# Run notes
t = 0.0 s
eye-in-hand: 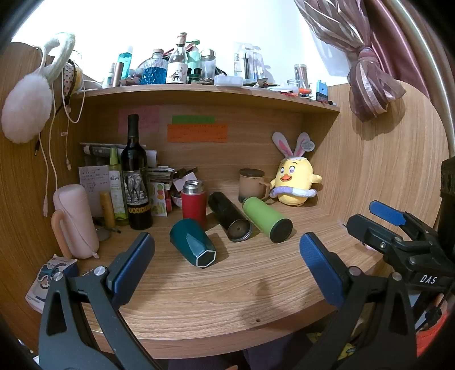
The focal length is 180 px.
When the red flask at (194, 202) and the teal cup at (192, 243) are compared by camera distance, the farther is the red flask.
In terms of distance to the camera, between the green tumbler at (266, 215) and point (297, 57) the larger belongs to point (297, 57).
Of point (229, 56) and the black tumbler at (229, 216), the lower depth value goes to the black tumbler at (229, 216).
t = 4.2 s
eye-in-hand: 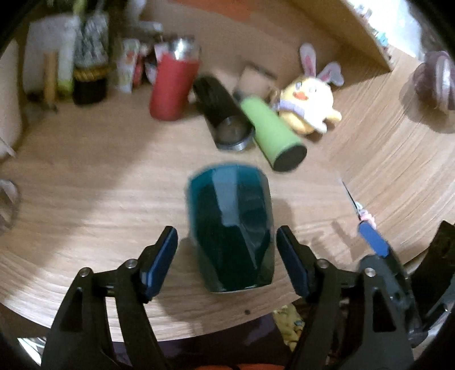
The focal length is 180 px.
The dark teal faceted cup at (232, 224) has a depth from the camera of 10.4cm.
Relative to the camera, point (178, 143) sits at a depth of 23.2cm.
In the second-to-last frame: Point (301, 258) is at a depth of 33.3cm.
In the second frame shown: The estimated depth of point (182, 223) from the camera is 15.9cm.
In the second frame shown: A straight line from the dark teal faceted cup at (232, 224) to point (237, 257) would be 2.1cm long.
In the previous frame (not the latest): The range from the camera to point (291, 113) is 63.7cm.
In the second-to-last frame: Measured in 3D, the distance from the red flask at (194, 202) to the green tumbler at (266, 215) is 17.8cm.
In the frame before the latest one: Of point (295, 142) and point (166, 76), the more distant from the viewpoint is point (295, 142).
